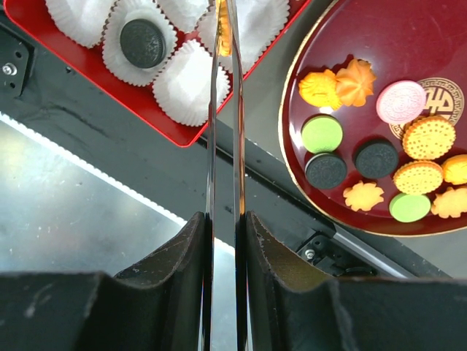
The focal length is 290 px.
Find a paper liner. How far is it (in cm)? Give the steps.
Location: (151, 11)
Edge pixels: (104, 40), (175, 45)
Span in the image = sqrt((175 - 104)^2 + (45 - 40)^2) = 71 px
Real span ≈ 7.0 cm
Distance from the camera = focal length * real span / span in the image = 290 * 7.0 / 71 = 28.6 cm
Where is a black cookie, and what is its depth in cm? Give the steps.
Location: (326, 170)
Edge pixels: (305, 171), (346, 171)
Span in the image = 346 - 305 = 41 px
Real span ≈ 4.6 cm
Distance from the camera = focal length * real span / span in the image = 290 * 4.6 / 41 = 32.5 cm
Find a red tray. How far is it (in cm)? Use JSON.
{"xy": [411, 39], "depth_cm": 26.5}
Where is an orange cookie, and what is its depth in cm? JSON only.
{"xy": [419, 177], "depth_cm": 31.4}
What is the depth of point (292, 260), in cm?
8.5
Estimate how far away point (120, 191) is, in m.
0.401
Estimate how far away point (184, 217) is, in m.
0.410
